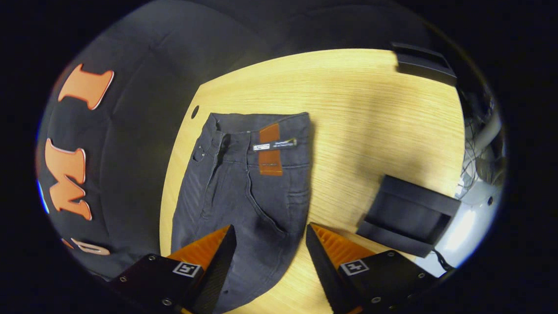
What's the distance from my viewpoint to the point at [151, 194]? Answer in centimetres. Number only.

50.3

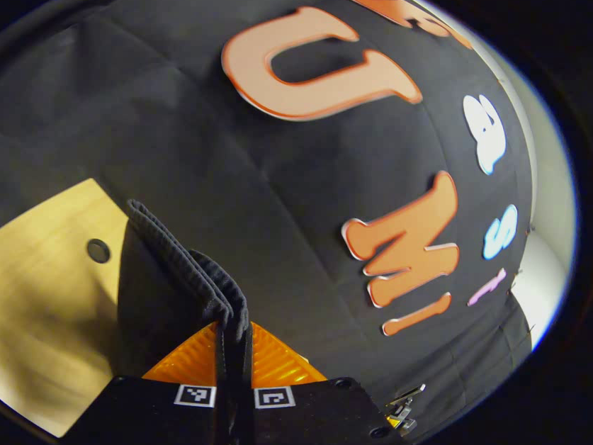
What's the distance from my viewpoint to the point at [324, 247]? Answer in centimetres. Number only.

54.6

